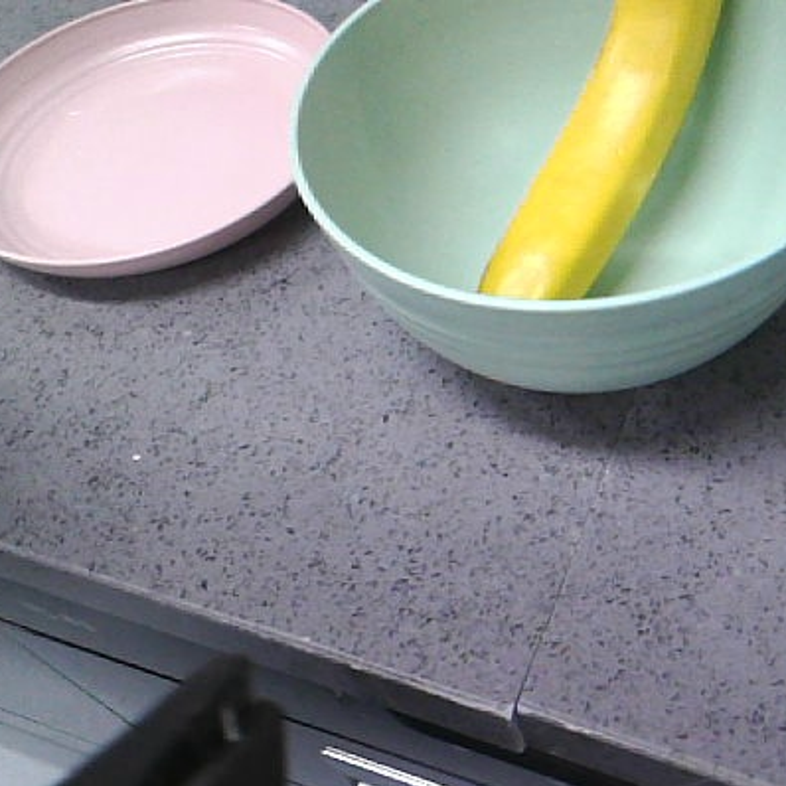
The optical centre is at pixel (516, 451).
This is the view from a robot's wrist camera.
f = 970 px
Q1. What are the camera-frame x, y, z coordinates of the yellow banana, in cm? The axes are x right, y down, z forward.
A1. 3.2, -10.4, 35.2

